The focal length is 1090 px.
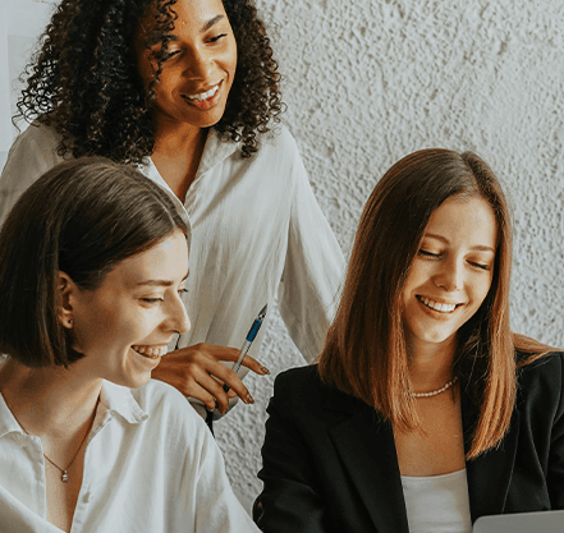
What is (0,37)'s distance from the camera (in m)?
1.88

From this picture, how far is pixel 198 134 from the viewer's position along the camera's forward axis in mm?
1826

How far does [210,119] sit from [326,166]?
0.21 metres

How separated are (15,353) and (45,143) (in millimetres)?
353

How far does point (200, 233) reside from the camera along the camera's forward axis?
1.81m

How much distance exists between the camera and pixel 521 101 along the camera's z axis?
1831 mm

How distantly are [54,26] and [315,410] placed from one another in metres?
0.78

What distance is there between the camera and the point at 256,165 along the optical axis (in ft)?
6.02

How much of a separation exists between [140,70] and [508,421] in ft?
2.75

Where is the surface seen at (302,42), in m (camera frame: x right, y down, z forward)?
(0.03, -0.38, 1.83)

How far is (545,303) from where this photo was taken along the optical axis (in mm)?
1835

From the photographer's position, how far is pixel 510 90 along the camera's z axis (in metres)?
1.83

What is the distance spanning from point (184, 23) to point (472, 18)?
1.60 ft

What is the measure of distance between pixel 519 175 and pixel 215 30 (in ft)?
1.85

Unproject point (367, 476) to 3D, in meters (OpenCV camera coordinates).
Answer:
(0.14, 0.34, 1.80)

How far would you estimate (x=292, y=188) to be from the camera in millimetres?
1841

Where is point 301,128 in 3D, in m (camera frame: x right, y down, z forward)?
(0.03, -0.23, 1.84)

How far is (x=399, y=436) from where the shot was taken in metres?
1.81
